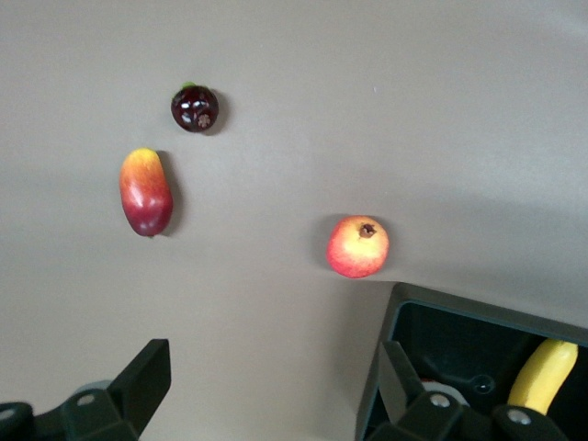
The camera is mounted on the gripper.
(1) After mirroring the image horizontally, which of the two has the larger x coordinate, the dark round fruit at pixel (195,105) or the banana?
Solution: the dark round fruit
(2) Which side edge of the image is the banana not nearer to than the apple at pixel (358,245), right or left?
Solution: left
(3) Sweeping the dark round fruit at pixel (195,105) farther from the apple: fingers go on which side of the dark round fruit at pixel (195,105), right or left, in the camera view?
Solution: right
